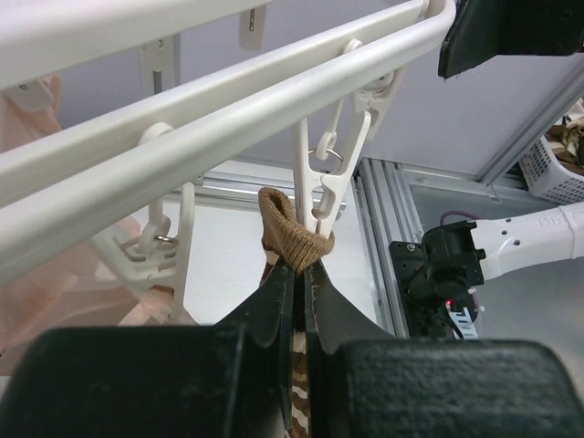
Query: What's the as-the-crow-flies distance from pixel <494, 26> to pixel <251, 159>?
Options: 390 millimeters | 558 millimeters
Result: 558 millimeters
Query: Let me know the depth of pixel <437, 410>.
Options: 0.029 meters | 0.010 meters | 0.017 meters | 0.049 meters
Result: 0.029 meters
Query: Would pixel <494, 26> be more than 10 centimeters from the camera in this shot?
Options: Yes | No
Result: Yes
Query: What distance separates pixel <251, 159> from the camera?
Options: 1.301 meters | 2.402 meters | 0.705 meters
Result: 0.705 meters
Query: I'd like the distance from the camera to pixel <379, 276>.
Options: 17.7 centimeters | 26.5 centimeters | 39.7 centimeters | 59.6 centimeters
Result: 59.6 centimeters
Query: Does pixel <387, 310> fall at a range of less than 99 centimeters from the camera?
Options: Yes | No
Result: Yes
